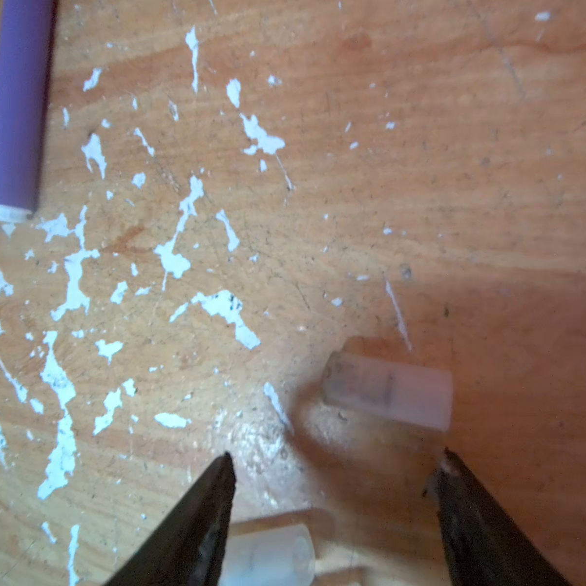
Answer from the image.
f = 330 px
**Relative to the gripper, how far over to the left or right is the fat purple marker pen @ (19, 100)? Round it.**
5 inches to the left

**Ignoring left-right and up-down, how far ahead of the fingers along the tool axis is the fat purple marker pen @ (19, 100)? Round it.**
~4 inches

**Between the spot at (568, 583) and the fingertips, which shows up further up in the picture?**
The fingertips

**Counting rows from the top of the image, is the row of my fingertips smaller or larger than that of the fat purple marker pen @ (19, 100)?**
Larger

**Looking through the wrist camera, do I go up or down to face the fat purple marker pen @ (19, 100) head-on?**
Up

